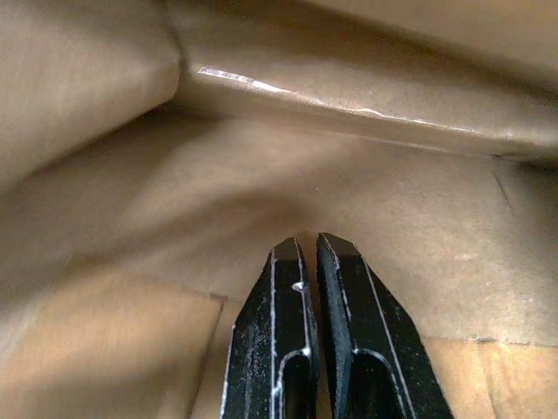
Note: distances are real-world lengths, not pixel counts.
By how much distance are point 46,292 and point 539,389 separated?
0.451 ft

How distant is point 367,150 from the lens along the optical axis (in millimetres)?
121

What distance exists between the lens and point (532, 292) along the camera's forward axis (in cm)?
11.0

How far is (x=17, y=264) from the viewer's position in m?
0.092

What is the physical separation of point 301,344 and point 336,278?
1.9 cm

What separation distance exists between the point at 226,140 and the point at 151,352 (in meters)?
0.066

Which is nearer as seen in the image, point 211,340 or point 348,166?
point 211,340

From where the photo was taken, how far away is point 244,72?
0.097m

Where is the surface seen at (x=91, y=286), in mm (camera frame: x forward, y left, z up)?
(89, 48, -20)

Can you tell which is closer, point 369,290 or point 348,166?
point 369,290

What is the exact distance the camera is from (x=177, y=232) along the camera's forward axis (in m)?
0.099

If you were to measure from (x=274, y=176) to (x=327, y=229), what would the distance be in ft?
0.078

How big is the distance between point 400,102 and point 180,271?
8.3 cm

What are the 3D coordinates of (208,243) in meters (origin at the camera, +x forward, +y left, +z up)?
(0.099, 0.019, -0.010)

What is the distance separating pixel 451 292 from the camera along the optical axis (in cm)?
10.6

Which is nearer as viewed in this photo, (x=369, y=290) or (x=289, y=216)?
(x=369, y=290)

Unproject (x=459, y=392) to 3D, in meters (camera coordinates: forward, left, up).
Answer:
(0.093, -0.050, -0.050)

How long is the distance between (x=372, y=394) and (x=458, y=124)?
0.089 meters

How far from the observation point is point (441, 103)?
107mm

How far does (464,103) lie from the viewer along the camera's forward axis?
0.107 meters

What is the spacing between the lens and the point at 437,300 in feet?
0.341
